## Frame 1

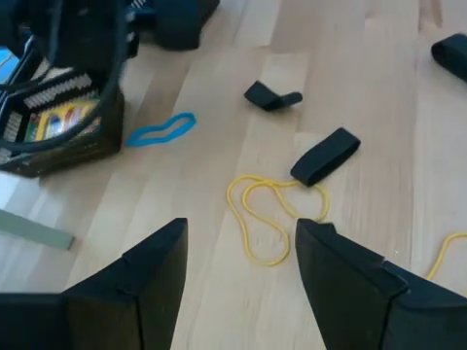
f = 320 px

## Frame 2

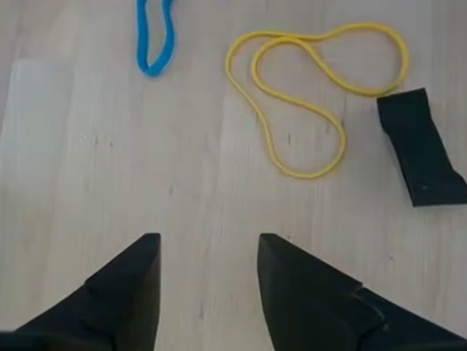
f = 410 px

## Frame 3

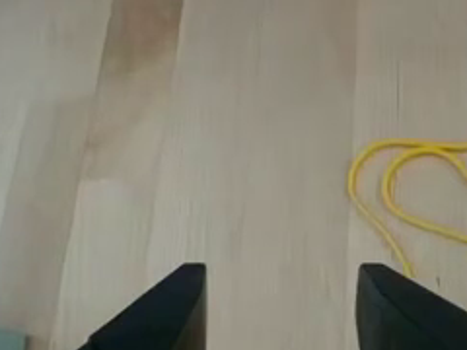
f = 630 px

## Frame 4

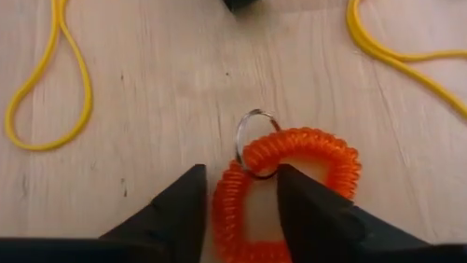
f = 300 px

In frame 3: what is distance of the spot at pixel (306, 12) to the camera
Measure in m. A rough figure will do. Maybe 0.29 m.
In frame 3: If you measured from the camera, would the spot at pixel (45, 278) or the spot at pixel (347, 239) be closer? The spot at pixel (347, 239) is closest.
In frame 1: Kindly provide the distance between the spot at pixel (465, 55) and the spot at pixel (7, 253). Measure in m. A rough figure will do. That's roughly 0.47 m.
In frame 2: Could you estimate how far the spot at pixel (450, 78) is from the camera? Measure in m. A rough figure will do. Approximately 0.20 m.
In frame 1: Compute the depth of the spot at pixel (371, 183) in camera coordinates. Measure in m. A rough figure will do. About 0.25 m from the camera.
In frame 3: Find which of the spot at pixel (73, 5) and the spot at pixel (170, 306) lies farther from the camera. The spot at pixel (73, 5) is farther.
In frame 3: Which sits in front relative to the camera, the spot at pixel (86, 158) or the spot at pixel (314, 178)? the spot at pixel (314, 178)
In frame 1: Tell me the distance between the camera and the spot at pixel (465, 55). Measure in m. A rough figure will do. I'd estimate 0.26 m.
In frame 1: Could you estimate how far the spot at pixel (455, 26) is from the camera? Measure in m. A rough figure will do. I'd estimate 0.30 m.
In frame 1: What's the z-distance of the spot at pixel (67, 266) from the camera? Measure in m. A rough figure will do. It's roughly 0.30 m from the lens.
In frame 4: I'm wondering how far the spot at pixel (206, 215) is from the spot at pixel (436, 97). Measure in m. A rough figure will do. Best guess: 0.09 m.
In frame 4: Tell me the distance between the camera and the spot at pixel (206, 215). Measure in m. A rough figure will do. The camera is 0.09 m from the spot at pixel (206, 215).
